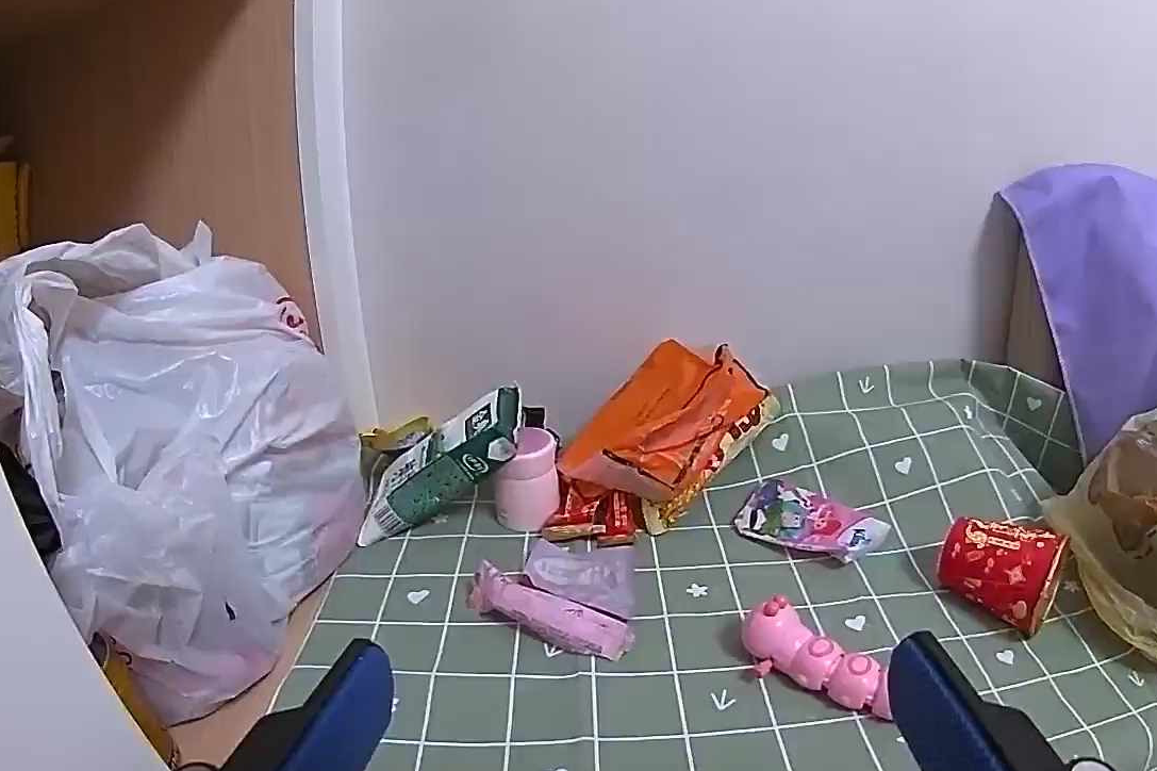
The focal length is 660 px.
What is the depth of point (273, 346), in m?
0.370
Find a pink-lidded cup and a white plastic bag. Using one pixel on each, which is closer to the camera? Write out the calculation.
Pink-lidded cup: at (528, 487), depth: about 49.1 cm
White plastic bag: at (185, 433), depth: about 29.6 cm
Comparison: 29.6 < 49.1
Answer: white plastic bag
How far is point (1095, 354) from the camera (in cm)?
48.9
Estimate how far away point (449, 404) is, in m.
0.584
